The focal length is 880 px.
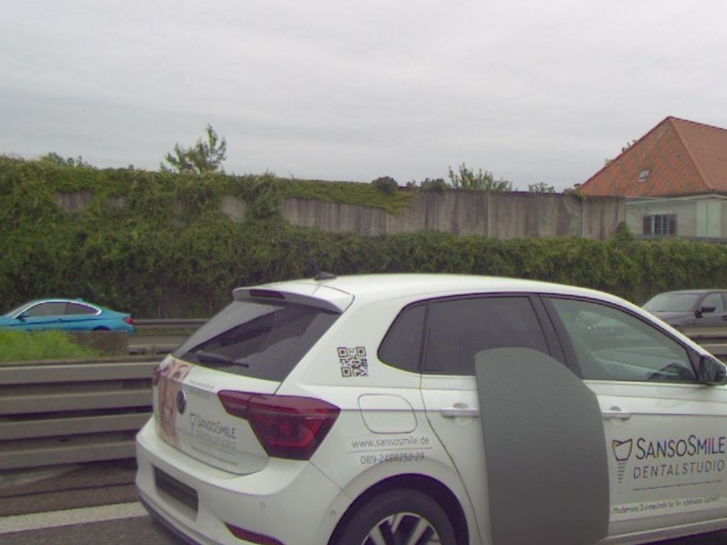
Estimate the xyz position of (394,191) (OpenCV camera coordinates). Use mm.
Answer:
(1344, -3469, 39376)

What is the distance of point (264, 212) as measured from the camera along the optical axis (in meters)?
36.6

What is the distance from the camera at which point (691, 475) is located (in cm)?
652

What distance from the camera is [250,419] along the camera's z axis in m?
3.17

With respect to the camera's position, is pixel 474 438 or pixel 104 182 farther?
pixel 104 182

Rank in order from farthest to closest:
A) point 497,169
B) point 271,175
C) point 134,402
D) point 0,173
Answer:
point 497,169 > point 271,175 > point 0,173 > point 134,402

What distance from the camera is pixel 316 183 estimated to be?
1508 inches

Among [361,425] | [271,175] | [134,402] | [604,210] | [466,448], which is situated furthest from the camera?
[604,210]

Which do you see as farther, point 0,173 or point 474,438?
point 0,173

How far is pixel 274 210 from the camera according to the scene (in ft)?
121

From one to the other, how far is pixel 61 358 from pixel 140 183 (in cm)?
3411

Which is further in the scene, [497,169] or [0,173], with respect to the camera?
[497,169]

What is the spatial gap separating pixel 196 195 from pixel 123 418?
112ft

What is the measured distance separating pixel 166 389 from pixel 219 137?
38.2 metres

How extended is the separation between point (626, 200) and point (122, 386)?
5253cm

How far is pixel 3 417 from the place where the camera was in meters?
2.73

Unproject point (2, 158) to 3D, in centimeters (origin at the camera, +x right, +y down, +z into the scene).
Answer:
(-1413, -430, 3377)

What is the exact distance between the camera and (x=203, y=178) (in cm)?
3637

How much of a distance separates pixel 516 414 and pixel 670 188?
4942 centimetres

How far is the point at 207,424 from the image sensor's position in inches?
121

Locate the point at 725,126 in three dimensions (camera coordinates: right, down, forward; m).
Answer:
(24.23, -9.37, 59.78)

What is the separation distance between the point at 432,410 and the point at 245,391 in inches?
32.7

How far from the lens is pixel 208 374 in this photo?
311cm
